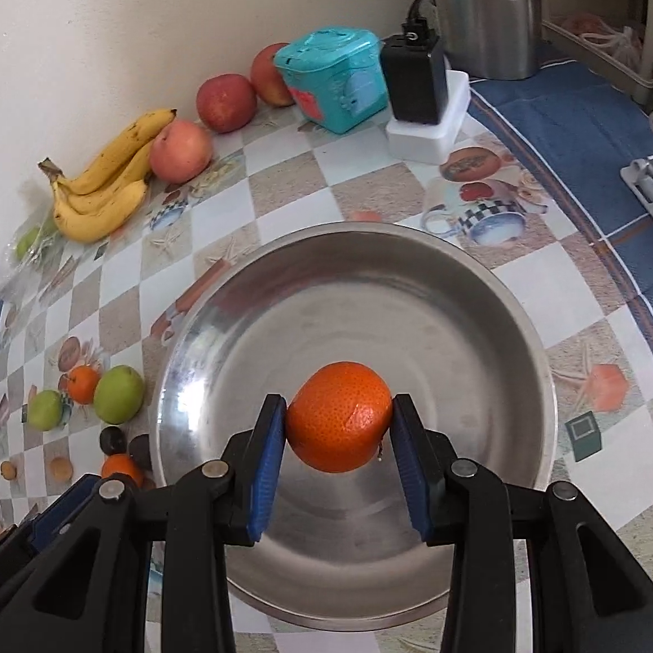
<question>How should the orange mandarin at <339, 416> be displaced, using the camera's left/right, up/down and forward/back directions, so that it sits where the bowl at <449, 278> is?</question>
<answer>6.4cm right, 5.3cm up, 8.3cm forward.</answer>
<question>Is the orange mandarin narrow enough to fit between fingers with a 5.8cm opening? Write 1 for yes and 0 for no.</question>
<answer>1</answer>
